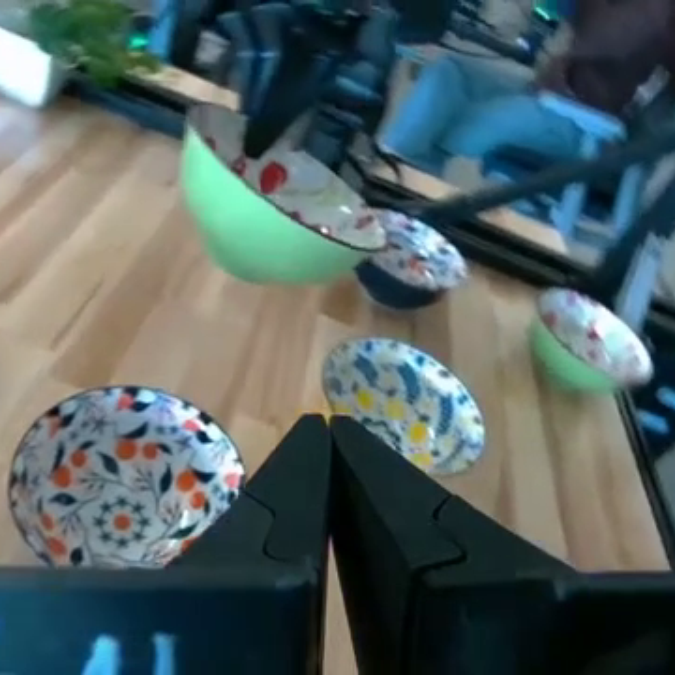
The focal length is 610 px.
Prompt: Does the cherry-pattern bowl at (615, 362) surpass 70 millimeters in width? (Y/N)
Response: Y

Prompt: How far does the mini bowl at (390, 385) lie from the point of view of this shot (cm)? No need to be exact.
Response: Roughly 47 centimeters from the viewpoint.

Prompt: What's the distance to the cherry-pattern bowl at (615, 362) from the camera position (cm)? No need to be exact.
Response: 60 centimeters or so.

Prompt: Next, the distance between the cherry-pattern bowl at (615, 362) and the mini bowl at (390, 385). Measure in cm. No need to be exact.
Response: 27 centimeters

